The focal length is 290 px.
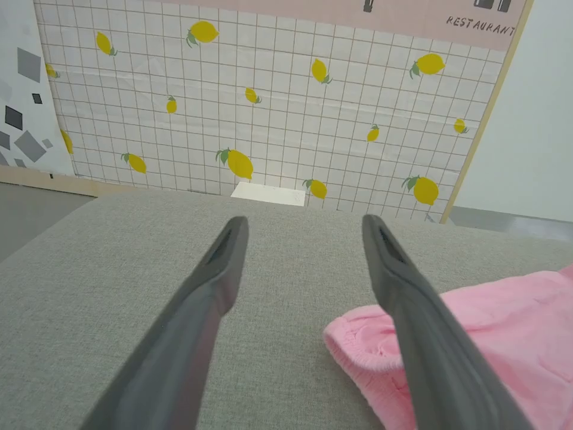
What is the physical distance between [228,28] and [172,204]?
1.838ft

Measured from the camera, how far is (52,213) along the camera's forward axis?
968 mm

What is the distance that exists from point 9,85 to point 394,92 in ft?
3.743

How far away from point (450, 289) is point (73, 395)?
32.4 centimetres

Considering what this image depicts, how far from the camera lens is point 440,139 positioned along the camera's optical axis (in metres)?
0.820

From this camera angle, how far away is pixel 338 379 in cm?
21.1

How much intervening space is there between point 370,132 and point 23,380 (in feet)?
2.760

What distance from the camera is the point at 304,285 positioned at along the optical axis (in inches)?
11.35

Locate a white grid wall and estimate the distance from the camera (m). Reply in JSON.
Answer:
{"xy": [282, 89], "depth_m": 0.798}

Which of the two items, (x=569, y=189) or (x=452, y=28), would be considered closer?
(x=452, y=28)

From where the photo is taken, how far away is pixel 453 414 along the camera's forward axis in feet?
0.193

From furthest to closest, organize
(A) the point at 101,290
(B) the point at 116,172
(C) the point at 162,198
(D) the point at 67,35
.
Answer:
1. (B) the point at 116,172
2. (D) the point at 67,35
3. (C) the point at 162,198
4. (A) the point at 101,290

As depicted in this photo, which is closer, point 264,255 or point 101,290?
point 101,290

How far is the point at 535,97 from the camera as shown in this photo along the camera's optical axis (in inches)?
34.31

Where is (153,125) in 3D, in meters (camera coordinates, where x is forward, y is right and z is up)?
(0.890, -0.406, 0.276)

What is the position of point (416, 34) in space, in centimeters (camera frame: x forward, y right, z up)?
(69.8, 32.4, 45.0)

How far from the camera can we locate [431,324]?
0.254 ft

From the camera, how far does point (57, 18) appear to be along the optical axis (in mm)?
750
